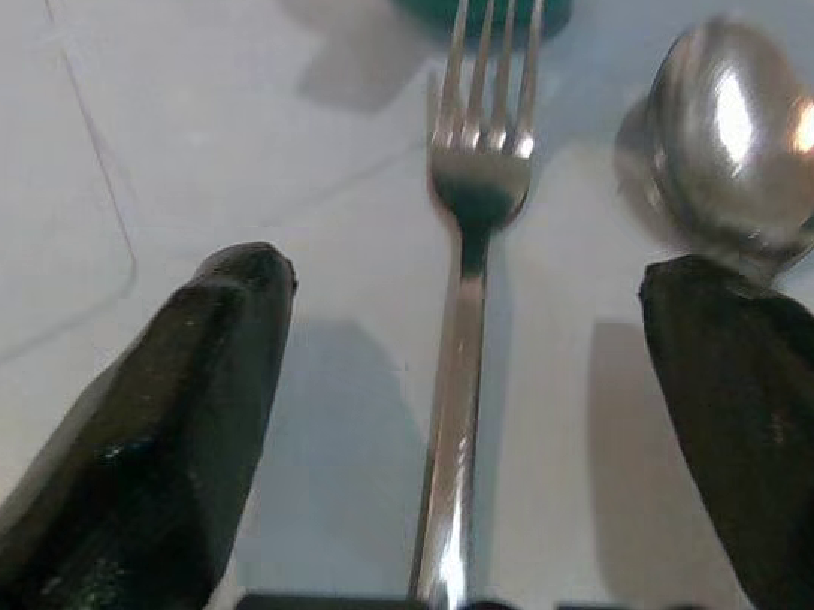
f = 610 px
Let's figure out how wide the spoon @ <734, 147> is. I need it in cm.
~3.8 cm
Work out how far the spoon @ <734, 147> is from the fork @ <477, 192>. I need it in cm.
~5.4 cm
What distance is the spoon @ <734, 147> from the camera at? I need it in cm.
~12.5 cm
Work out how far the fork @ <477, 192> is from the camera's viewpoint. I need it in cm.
~13.6 cm
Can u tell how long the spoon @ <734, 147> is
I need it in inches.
~2.1 in
